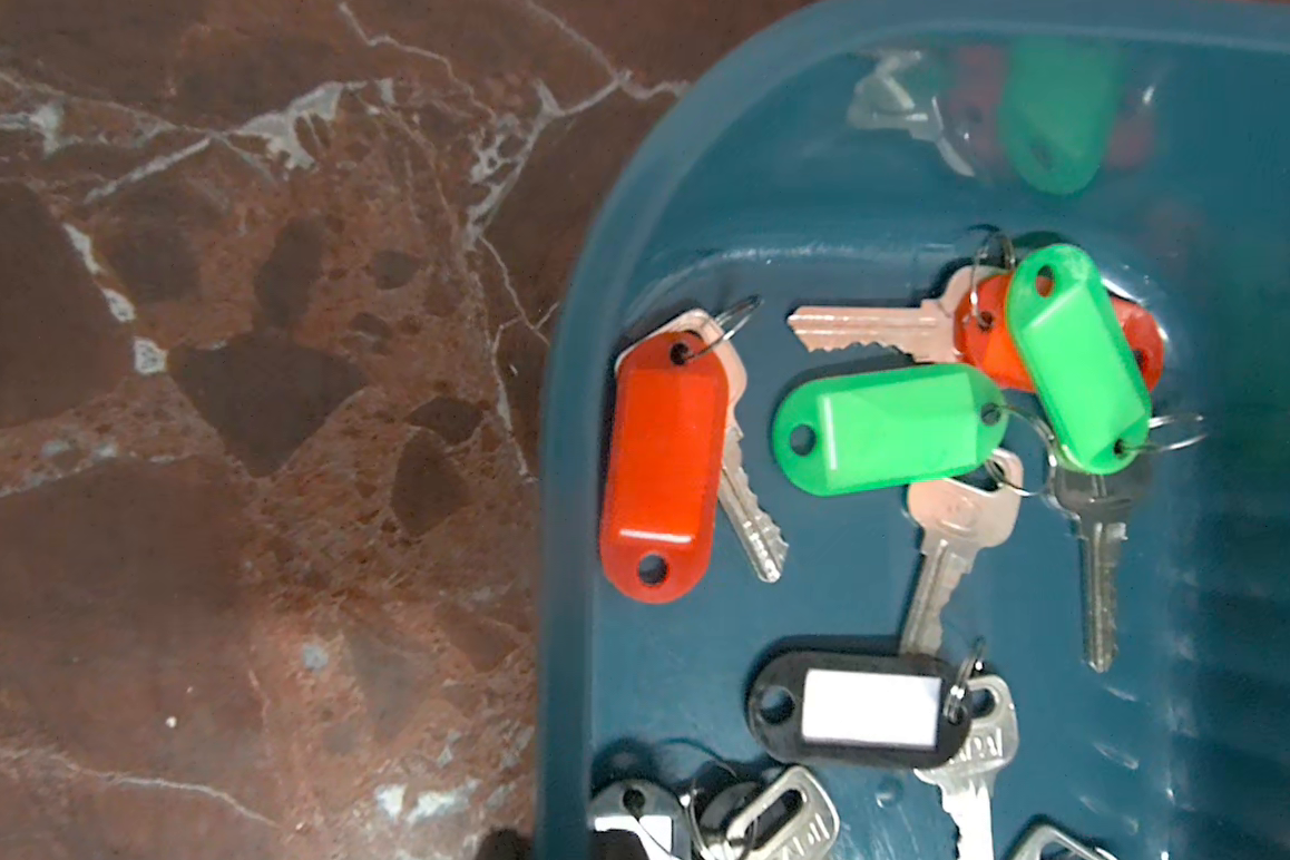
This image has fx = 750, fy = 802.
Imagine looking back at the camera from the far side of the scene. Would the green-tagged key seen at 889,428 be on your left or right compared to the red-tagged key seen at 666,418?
Left.

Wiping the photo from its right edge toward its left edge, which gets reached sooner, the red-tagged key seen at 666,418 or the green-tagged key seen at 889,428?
The green-tagged key.

